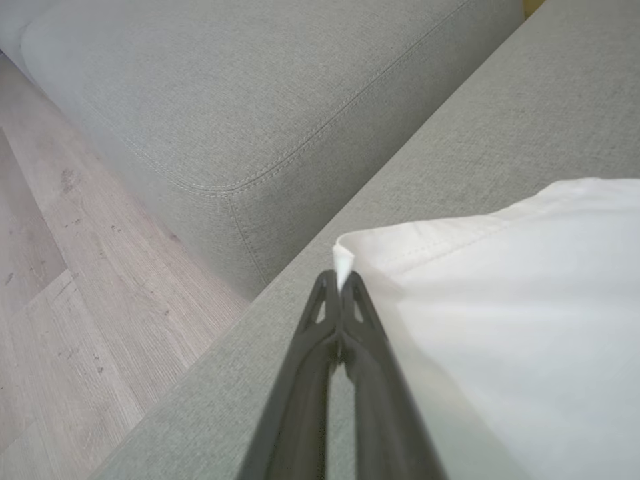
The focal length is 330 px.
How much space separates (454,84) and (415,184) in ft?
0.85

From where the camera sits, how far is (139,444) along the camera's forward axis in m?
0.17

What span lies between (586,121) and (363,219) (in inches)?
5.73

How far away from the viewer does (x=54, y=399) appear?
2.029ft

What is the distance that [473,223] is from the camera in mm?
161

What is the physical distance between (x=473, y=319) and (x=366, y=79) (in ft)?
0.94

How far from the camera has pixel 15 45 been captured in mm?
983

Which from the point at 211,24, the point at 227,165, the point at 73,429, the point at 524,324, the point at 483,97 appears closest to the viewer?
the point at 524,324

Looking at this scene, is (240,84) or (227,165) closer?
(227,165)

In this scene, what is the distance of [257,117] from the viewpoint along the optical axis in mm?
325

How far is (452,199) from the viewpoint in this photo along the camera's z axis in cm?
18.7

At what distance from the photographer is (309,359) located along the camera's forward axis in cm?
7.2

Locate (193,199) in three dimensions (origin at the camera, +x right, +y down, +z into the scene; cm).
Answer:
(-12.4, -4.0, 32.8)

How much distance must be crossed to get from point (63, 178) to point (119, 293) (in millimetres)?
583

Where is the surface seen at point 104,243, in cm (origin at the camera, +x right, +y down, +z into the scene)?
(-53.4, 0.8, 82.5)

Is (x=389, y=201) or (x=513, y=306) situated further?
(x=389, y=201)

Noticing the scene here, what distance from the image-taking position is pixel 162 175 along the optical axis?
353 mm

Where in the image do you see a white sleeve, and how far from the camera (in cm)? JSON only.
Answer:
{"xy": [545, 333], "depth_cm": 12.9}
